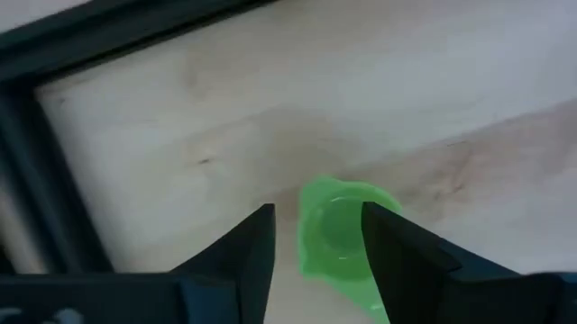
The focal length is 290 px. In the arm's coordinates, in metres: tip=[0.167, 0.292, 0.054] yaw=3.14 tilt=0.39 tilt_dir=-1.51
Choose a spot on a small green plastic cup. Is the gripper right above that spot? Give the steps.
Small green plastic cup: at (331, 243)
Going straight down, the gripper lands at: (313, 205)
Gap right in the picture: about 0.009 m
Gap up in the picture: about -0.019 m
Picture right, in the arm's axes = (cos(yaw), sin(yaw)) = (cos(3.14), sin(3.14)) = (-1.000, 0.002)
Picture up, in the arm's axes = (-sin(yaw), cos(yaw)) = (-0.002, -1.000)
Move = gap right * picture right + gap up * picture up = 0.009 * (-1.000, 0.002) + (-0.019) * (-0.002, -1.000) = (-0.009, 0.019) m
Goal = tip + move = (0.167, 0.292) + (-0.009, 0.019) = (0.158, 0.311) m
Distance to move = sqrt((-0.009)^2 + 0.019^2) = 0.021 m
Lined up (within 0.02 m)? 0.021 >= 0.02, so no
